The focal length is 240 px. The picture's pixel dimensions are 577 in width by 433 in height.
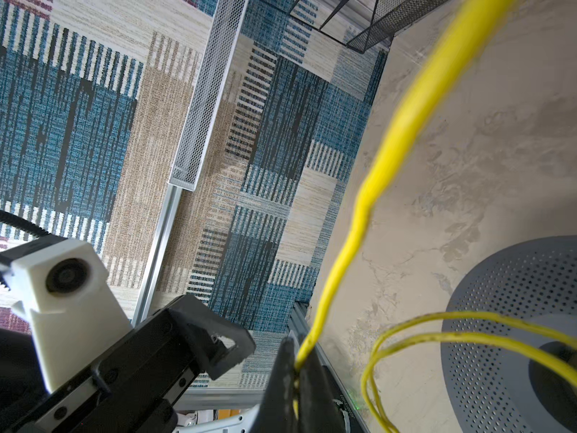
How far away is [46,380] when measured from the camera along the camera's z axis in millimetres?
151

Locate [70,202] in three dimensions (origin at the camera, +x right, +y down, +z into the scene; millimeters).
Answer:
(-454, -28, 523)

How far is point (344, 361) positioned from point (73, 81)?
0.734 metres

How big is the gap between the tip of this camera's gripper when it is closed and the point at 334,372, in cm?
48.1

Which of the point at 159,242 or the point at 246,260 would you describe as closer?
the point at 159,242

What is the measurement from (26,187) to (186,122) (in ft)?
1.090

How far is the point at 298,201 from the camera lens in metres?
0.674

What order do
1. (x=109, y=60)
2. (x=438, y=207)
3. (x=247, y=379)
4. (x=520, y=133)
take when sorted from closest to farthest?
(x=520, y=133)
(x=438, y=207)
(x=109, y=60)
(x=247, y=379)

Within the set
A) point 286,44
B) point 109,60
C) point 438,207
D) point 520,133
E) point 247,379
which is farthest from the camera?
point 247,379

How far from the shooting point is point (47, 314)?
14.6 centimetres

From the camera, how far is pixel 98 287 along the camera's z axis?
0.164m

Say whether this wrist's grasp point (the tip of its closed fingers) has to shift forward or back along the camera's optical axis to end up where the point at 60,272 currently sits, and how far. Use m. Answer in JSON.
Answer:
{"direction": "forward", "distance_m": 0.051}

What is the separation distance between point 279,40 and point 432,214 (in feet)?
1.643

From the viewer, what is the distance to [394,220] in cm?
44.1

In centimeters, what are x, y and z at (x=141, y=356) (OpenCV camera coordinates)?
(-10.5, 9.4, 18.0)

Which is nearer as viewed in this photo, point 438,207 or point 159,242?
point 438,207

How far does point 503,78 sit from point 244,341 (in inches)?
17.11

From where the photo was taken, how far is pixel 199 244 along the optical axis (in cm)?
62.2

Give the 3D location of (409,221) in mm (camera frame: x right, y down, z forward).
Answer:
(207, 7, 409)

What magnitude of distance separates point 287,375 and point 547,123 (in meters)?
0.374

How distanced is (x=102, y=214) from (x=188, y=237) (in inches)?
7.09

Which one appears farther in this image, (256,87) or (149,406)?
(256,87)

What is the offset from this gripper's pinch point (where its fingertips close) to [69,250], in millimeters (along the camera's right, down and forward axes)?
(-131, -31, 53)

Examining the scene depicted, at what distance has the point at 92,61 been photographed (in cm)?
48.5

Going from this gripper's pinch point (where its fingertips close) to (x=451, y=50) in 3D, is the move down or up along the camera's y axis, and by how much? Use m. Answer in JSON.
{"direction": "up", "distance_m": 0.077}

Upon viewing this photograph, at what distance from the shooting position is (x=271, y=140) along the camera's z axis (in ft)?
2.027

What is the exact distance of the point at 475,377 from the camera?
21.7cm
